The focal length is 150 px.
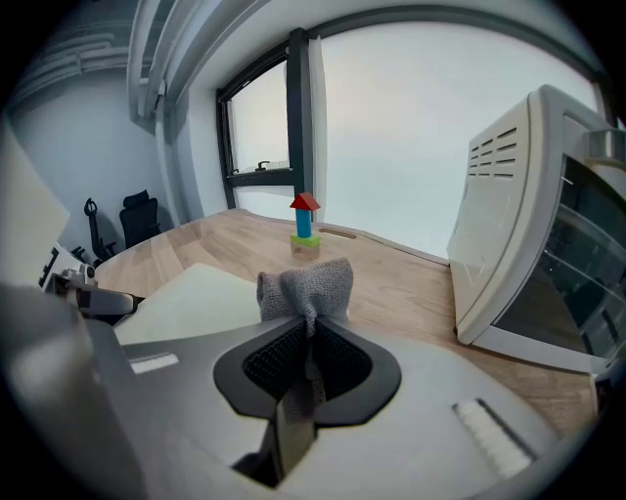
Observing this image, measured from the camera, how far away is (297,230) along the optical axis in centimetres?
30.5

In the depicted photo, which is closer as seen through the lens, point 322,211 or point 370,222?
point 370,222

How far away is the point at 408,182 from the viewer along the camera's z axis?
1.779 feet

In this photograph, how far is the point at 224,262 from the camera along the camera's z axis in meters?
0.310

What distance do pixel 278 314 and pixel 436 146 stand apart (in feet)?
2.452

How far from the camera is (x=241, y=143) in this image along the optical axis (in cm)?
102.4

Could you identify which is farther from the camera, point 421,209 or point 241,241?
point 421,209

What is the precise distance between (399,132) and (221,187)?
1.410 meters

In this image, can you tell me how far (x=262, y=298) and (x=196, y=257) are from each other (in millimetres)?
342

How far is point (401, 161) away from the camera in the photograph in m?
0.523

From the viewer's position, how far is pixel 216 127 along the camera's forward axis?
3.117 ft

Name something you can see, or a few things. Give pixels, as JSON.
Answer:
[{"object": "black swivel chair", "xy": [140, 217]}]

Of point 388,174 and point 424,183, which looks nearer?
point 424,183

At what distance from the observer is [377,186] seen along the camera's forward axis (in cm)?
63.0

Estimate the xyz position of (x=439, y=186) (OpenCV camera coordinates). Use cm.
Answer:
(51.5, -24.4, 46.9)

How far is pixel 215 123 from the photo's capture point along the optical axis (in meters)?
0.929

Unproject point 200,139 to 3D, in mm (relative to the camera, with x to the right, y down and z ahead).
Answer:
(-943, -890, 886)

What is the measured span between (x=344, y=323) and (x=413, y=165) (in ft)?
2.262
